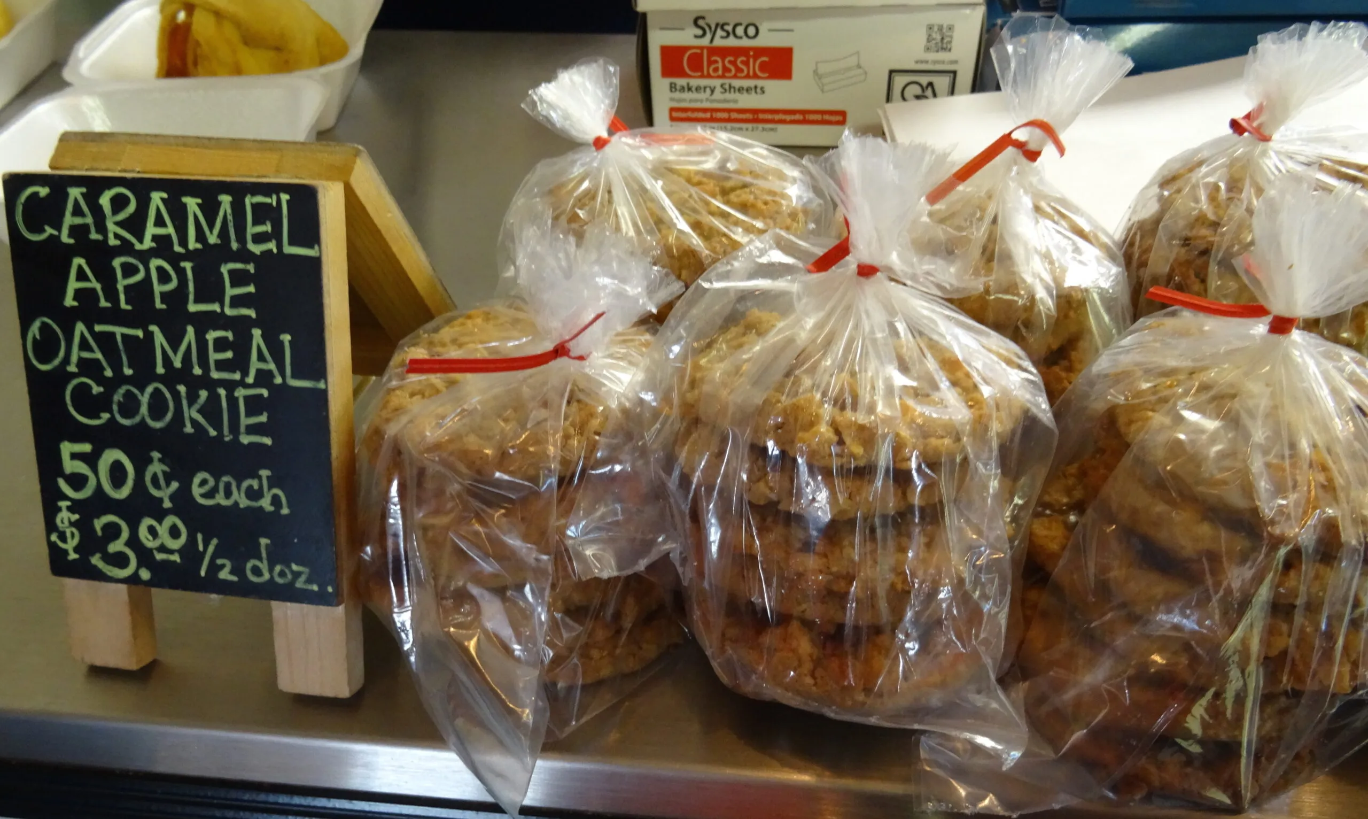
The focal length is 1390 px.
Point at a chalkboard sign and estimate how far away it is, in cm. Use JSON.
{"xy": [181, 379], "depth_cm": 43.9}
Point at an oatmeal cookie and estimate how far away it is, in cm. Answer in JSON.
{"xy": [841, 406], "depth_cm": 40.3}
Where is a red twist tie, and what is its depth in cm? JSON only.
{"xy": [498, 363], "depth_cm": 44.3}
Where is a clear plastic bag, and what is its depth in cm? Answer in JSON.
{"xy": [853, 466], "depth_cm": 39.4}
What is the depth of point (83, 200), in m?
0.430
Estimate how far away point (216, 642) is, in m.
0.482
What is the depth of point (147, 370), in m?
0.441
